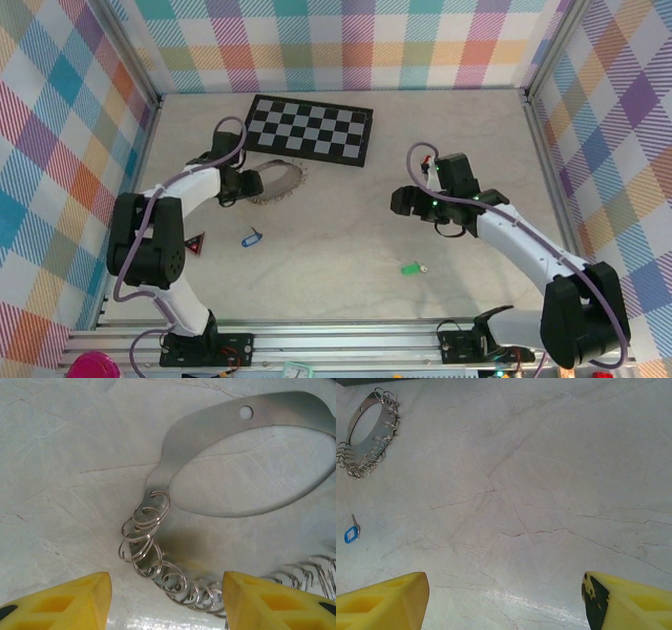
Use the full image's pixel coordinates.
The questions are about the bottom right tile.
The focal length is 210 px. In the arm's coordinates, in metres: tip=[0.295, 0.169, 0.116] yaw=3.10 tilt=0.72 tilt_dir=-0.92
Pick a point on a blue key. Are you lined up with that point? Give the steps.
Blue key: at (351, 533)
Where the gripper would land if lowered vertically: (561, 551)
Offset right in the image: about -0.377 m
Offset up in the image: about 0.005 m
Image right, in the arm's axes = (cos(yaw), sin(yaw)) = (cos(3.10), sin(3.10)) = (-0.999, 0.042)
Image up, in the arm's axes = (-sin(yaw), cos(yaw)) = (-0.042, -0.999)
Move = offset right * image right + offset up * image up = -0.377 * (-0.999, 0.042) + 0.005 * (-0.042, -0.999) = (0.376, -0.021) m
Goal = tip + move = (0.295, 0.169) + (0.376, -0.021) = (0.671, 0.148) m
Length of the move = sqrt(0.376^2 + (-0.021)^2) = 0.377 m
Lined up (within 0.02 m)? 0.377 >= 0.02, so no
